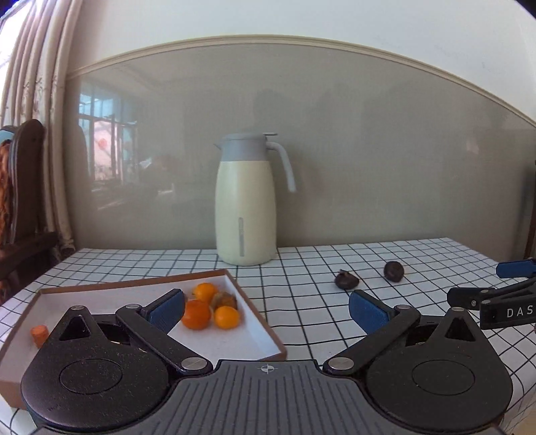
<question>What's your best estimate of how long the grey lid at (244, 148) is? Answer in a sentence.</question>
<answer>It's 9.9cm long.</answer>
<question>Looking at this photo, what's the depth of the shallow brown box at (265, 338)? Tell me briefly.</question>
<answer>Somewhere near 26.0cm.</answer>
